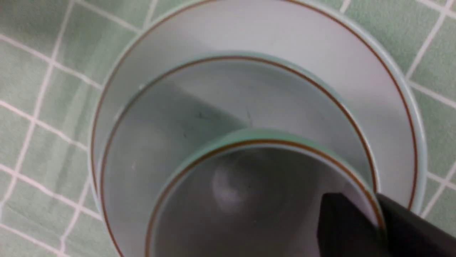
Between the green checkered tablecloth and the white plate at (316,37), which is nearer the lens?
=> The white plate
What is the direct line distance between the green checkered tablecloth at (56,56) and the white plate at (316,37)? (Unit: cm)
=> 15 cm
